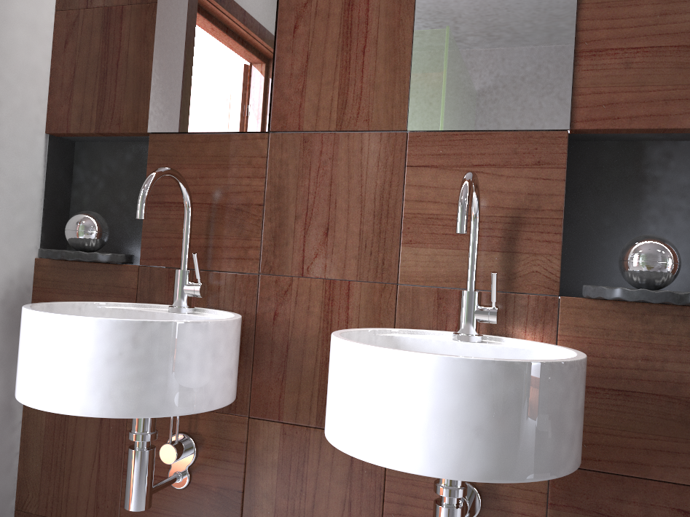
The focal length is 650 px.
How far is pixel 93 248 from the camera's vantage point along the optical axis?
5.09 feet

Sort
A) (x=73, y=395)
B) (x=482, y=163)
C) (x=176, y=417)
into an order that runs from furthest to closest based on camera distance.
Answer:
1. (x=176, y=417)
2. (x=482, y=163)
3. (x=73, y=395)

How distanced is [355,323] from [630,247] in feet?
1.80

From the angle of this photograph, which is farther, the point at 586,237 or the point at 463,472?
the point at 586,237

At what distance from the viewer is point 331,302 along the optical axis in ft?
4.52

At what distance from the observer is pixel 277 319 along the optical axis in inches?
55.7

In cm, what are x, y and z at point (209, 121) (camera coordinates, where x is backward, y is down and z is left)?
(-148, -31, 31)

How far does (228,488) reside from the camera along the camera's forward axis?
143 cm

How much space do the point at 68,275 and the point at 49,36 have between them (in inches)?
24.1

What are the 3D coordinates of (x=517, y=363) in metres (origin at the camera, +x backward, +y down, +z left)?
(-0.89, 0.14, -0.24)

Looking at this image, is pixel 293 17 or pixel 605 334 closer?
pixel 605 334

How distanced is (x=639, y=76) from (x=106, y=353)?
1.08 m

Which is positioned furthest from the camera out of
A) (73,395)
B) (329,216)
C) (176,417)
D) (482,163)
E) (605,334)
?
(176,417)

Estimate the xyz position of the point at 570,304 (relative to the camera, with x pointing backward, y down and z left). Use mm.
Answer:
(-1228, 86, -427)

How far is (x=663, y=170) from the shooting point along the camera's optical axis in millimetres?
1293

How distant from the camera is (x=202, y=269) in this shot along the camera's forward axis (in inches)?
58.2

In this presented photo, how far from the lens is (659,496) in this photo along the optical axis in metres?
1.17

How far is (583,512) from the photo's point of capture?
47.5 inches

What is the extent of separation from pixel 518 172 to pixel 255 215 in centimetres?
57

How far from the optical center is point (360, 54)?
1.38m

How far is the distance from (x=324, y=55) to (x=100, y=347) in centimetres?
77

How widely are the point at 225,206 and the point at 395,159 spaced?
405 mm
